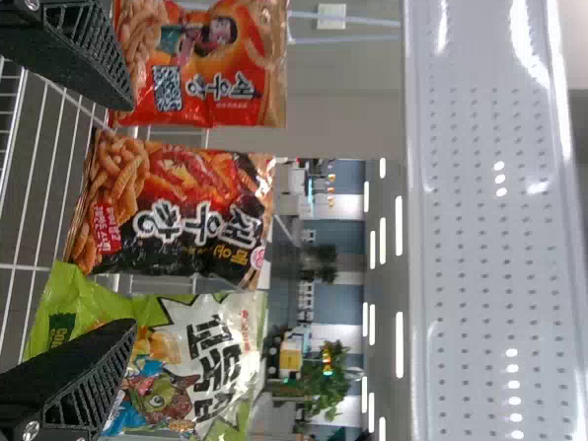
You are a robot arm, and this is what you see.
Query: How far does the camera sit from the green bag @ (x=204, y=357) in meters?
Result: 0.381
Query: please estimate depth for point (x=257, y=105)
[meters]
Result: 0.435
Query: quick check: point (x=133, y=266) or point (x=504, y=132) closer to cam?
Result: point (x=133, y=266)
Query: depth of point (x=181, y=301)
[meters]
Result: 0.407
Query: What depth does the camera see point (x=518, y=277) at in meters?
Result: 0.426
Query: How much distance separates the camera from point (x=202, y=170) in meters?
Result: 0.412
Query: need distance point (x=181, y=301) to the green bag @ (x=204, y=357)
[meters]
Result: 0.064
